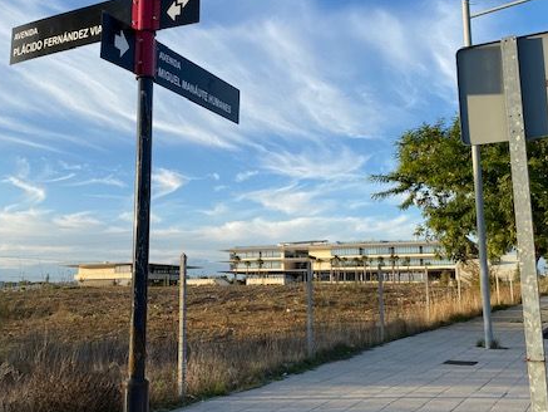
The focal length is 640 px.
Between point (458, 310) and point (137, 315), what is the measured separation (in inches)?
768

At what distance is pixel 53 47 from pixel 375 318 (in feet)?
53.7

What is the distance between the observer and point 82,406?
260 inches

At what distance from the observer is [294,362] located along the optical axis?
10719mm

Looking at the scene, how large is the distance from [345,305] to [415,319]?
50.4 ft

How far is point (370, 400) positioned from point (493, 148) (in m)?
10.5

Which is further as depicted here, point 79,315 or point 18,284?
point 79,315

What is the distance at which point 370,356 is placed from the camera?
1242cm

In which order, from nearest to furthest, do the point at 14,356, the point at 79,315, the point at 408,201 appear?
1. the point at 14,356
2. the point at 408,201
3. the point at 79,315

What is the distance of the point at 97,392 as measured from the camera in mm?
6785

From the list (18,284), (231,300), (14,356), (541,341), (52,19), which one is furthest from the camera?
(231,300)

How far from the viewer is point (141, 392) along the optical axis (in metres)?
3.43

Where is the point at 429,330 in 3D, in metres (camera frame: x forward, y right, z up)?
(17.52, 4.17, -3.36)

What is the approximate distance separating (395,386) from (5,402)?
5326 millimetres

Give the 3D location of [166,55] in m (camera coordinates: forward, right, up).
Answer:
(3.88, -0.67, 0.92)

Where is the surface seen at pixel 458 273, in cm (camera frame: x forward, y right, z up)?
(3148, 887, -324)

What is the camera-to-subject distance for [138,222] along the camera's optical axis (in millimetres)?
3515

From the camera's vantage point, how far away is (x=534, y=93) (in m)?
3.42

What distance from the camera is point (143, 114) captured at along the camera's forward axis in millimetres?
3645

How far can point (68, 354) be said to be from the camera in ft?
34.4

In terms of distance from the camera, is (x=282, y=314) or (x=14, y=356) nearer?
(x=14, y=356)

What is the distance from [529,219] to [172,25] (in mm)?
2251
